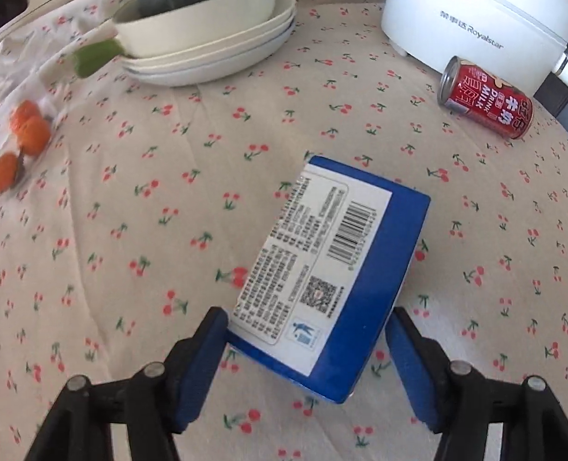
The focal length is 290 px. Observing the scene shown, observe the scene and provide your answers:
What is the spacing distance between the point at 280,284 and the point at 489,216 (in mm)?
156

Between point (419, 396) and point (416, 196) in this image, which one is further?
point (416, 196)

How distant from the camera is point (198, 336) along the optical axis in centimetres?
8.7

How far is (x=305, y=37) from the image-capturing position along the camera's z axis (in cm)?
25.7

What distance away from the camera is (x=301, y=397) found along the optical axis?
120 millimetres

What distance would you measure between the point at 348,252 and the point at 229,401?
0.092 metres

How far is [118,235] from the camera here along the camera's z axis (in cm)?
15.5

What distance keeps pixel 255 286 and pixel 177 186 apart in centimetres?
10.0

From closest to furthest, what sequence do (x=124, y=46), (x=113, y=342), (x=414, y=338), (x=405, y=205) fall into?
(x=414, y=338) → (x=405, y=205) → (x=113, y=342) → (x=124, y=46)

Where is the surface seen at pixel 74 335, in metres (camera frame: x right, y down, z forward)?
(-0.124, 0.059, 0.126)

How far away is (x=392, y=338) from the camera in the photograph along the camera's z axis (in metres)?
0.096

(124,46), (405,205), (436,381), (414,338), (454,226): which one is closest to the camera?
(436,381)

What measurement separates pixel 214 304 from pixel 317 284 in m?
0.065

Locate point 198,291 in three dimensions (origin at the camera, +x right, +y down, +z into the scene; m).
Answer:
(-0.045, 0.032, 0.142)

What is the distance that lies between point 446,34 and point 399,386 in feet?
0.945

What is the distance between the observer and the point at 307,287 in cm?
10.0

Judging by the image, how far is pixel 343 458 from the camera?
0.344 feet

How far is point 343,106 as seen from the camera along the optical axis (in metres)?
0.200

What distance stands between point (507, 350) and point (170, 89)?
31.5 cm

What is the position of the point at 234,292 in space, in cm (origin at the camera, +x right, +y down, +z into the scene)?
(-2.6, 3.2, 14.3)

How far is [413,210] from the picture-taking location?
10.4 cm

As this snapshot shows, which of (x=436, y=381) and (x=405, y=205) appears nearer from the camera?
(x=436, y=381)

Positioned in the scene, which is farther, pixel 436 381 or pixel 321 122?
pixel 321 122
